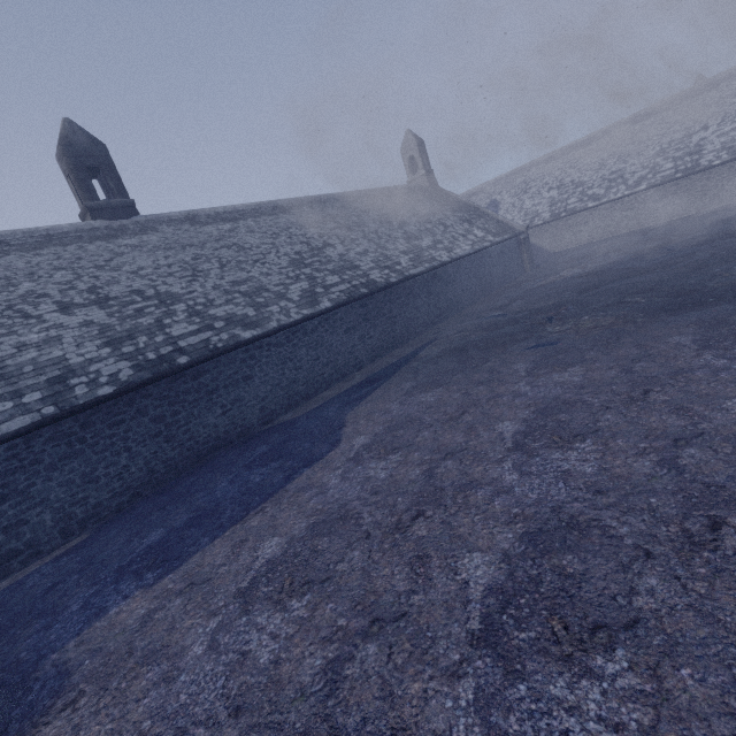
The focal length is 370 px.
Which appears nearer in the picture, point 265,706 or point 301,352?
point 265,706

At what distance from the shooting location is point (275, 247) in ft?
55.5

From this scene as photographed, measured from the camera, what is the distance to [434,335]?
17.2 meters

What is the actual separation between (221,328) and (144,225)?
7.76 m

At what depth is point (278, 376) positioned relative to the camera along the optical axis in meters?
12.8

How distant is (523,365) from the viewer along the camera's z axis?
9766 mm

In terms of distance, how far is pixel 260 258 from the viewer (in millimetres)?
15961

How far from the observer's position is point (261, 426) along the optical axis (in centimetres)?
1224

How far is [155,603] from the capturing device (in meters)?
5.54

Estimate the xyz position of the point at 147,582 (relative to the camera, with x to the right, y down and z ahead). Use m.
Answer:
(-3.66, 3.56, 6.11)

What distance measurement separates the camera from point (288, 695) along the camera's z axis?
3.57 metres

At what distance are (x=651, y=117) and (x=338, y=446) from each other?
40.1 m

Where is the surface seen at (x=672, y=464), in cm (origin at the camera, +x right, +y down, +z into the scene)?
(392, 124, 474)

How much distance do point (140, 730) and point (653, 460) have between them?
6.69 metres

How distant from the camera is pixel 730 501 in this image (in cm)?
396

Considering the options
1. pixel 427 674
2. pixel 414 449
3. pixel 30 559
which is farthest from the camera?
pixel 30 559

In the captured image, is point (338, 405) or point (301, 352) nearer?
point (338, 405)

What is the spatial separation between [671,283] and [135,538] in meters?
17.0

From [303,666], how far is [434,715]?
4.81ft

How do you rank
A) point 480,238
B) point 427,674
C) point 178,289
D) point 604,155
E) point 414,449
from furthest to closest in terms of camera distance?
point 604,155
point 480,238
point 178,289
point 414,449
point 427,674

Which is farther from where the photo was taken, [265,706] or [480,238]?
[480,238]

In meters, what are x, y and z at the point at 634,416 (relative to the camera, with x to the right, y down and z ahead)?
(4.32, 0.79, 5.97)

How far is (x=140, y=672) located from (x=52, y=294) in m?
11.5
